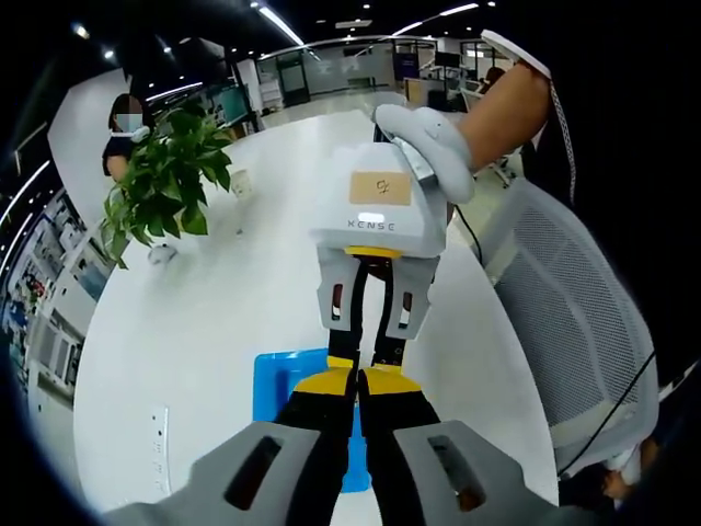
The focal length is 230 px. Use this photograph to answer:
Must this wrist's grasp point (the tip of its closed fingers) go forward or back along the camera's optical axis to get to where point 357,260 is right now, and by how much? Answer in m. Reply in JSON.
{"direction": "forward", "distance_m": 0.042}

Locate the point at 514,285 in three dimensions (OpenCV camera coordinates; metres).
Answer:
(0.282, 0.037, 0.337)

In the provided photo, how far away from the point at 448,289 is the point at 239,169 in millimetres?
927

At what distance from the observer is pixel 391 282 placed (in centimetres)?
16.1

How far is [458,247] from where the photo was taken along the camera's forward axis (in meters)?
0.392

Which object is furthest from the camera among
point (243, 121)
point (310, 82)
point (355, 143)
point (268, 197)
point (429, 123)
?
point (310, 82)

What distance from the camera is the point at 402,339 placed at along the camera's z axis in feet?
0.527

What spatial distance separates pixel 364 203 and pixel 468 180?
0.048m

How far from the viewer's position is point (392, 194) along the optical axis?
0.091m

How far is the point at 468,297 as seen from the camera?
0.323 m

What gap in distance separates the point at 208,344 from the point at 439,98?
5489mm

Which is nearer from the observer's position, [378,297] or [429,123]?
[429,123]

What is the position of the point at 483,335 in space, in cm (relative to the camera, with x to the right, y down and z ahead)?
(18.2, 10.0, 27.8)

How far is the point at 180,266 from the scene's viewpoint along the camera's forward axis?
1.539 ft

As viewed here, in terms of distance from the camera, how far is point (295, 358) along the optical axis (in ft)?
0.837

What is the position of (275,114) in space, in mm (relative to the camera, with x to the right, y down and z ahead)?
(-1906, -3625, 4508)

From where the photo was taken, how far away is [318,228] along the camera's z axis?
9.9 centimetres

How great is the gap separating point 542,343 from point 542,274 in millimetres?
111

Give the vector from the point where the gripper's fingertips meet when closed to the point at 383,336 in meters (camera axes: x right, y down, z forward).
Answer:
(0.018, -0.006, 0.047)

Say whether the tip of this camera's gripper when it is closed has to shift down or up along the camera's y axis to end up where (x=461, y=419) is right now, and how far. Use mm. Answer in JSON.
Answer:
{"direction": "down", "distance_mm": 128}

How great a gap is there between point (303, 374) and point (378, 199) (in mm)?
266

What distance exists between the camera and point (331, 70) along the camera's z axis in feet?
14.295

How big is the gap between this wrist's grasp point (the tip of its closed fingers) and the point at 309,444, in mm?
71

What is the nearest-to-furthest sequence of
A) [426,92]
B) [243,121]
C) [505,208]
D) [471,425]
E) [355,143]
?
[471,425] → [505,208] → [355,143] → [243,121] → [426,92]

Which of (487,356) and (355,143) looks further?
(355,143)

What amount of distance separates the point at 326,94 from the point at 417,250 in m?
6.580

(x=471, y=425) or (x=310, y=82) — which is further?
(x=310, y=82)
